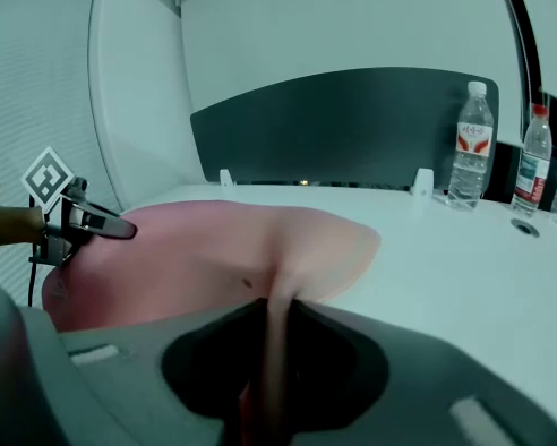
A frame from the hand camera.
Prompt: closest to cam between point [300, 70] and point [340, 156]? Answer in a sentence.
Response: It's point [340, 156].

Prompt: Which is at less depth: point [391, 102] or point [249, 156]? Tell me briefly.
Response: Point [391, 102].

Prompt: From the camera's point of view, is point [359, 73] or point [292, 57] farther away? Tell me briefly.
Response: Point [292, 57], by depth.

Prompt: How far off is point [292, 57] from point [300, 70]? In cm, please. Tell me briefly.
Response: roughly 5.7 centimeters

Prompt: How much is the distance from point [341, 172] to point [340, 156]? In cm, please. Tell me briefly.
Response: approx 3.7 centimeters

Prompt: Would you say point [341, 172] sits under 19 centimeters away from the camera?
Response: no

